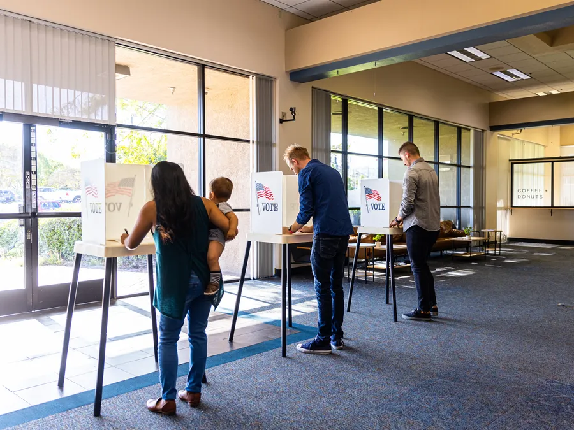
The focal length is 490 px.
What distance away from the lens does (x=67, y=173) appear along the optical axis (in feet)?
18.5

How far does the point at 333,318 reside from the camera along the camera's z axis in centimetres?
392

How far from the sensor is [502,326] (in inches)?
179

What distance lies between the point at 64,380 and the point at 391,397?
2155mm

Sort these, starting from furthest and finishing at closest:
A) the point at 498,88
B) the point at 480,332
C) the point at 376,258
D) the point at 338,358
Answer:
the point at 498,88
the point at 376,258
the point at 480,332
the point at 338,358

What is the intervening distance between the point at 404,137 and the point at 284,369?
804 cm

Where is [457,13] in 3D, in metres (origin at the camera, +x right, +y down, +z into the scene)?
(2.10, -2.48, 5.90)

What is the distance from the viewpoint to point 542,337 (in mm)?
4166

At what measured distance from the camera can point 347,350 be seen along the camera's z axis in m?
3.87

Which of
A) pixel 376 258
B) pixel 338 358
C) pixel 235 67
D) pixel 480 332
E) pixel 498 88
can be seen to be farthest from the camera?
pixel 498 88

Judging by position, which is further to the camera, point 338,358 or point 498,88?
point 498,88

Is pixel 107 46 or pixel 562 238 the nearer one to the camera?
pixel 107 46

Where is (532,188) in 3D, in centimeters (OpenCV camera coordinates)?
(757, -81, 1467)

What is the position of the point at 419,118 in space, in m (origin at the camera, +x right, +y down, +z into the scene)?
(3.01, -2.20, 10.93)

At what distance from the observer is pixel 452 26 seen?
5.95m

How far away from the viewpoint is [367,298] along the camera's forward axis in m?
5.91

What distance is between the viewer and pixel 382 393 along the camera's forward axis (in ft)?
9.80

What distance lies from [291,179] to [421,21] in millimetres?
3485

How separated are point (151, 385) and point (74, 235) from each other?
3.10 meters

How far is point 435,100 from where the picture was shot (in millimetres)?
11106

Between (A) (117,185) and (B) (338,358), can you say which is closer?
(A) (117,185)

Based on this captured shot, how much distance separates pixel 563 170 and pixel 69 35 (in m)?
13.8

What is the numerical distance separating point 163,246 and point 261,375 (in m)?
1.26
